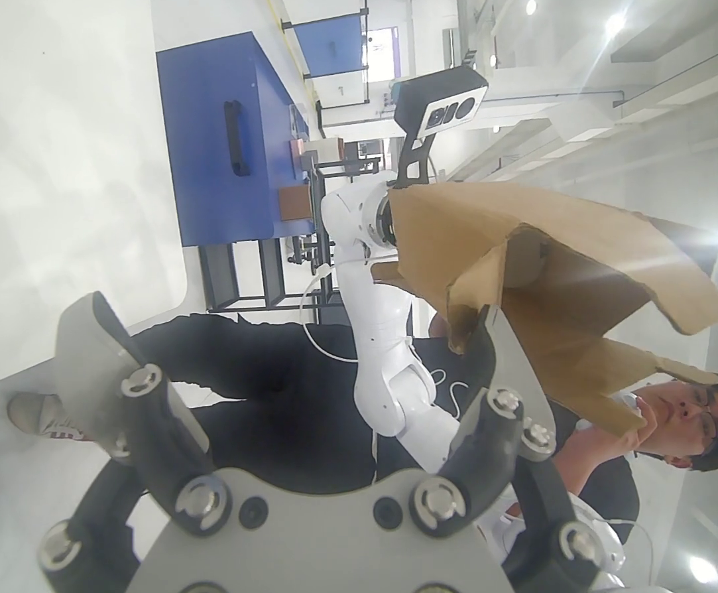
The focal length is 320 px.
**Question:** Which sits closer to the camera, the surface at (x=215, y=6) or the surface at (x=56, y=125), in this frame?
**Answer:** It's the surface at (x=56, y=125).

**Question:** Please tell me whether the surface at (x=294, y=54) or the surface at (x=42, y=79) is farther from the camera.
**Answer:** That's the surface at (x=294, y=54).

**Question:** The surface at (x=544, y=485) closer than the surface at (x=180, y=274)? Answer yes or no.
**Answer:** Yes.

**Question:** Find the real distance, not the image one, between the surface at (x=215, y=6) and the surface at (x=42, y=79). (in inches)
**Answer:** 108.9 in

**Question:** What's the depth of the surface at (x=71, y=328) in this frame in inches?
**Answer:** 3.3 in, roughly.

